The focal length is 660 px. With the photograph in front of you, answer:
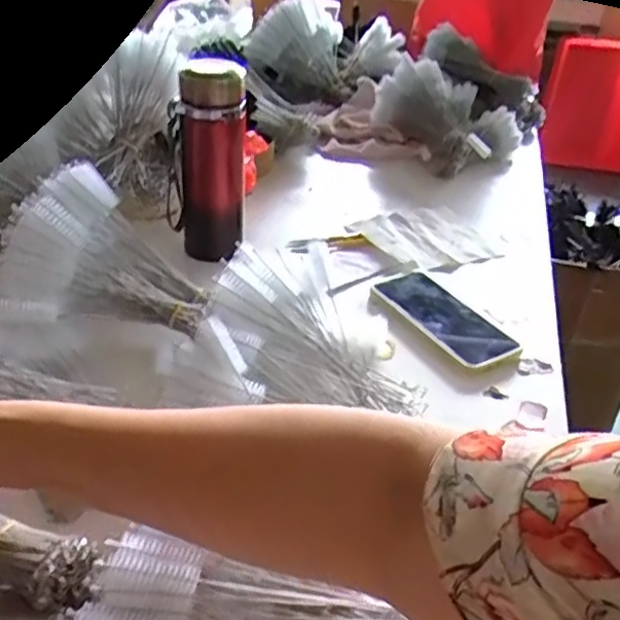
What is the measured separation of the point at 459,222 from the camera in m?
0.869

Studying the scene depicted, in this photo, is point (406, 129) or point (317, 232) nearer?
point (317, 232)

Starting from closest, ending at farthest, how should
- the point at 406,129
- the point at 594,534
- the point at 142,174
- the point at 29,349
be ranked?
the point at 594,534
the point at 29,349
the point at 142,174
the point at 406,129

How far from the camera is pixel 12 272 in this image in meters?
0.554

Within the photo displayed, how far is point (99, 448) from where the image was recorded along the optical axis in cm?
30.2

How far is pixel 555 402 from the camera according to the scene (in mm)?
599

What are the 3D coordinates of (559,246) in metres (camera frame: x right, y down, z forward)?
(0.526, -0.134, 1.389)

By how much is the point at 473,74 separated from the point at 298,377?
76.0 centimetres

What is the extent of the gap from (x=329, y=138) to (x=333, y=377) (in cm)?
58.9

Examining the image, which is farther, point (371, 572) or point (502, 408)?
point (502, 408)

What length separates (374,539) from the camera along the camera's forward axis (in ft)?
0.920

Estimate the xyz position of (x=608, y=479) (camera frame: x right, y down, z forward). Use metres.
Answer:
(0.098, 0.056, 0.216)

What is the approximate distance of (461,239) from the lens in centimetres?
85.2

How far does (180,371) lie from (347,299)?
263mm

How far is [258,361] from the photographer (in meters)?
0.541

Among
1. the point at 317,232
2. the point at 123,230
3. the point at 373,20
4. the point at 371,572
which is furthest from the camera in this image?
the point at 373,20

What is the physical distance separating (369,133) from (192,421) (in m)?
0.896

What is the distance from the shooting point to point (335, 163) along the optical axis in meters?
1.008

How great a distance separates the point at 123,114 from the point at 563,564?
27.05 inches

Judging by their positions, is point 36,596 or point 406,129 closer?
point 36,596

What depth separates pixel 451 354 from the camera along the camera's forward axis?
2.080ft

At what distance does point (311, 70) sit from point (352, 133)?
0.178 metres

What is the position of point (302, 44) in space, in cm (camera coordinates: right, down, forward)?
(-1.2, -45.8, 113.7)
